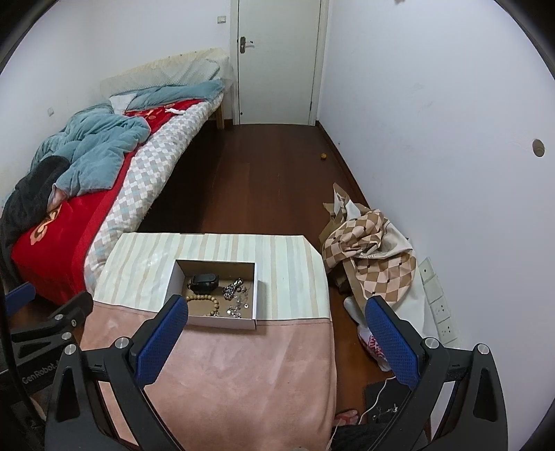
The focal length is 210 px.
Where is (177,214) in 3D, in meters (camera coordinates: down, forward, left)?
(-0.126, 1.172, 0.588)

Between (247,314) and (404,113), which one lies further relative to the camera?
(404,113)

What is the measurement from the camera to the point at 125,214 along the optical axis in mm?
561

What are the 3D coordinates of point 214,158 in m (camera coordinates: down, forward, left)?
(-0.620, 1.596, 0.496)

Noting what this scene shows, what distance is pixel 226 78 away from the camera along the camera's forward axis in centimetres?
156.7

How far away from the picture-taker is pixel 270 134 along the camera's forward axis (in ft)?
6.35

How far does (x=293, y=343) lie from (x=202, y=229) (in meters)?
0.89

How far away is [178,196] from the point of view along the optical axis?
1278 millimetres

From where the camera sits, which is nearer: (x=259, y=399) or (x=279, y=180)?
(x=259, y=399)

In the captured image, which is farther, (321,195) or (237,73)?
(237,73)

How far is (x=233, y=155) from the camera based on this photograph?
163.0 centimetres

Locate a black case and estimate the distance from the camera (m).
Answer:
(205,282), 0.394 m

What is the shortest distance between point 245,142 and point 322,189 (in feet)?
2.96

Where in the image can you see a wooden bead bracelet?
[205,301]

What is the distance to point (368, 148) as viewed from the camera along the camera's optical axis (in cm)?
111.8

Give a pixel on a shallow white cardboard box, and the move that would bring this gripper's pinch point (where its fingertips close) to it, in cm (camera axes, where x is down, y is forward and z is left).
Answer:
[256, 288], offset (5.7, 24.3, 3.7)

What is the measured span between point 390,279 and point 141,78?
2603mm

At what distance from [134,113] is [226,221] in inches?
54.15

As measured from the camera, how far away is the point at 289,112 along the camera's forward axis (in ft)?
6.67

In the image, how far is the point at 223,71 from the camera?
150.5cm
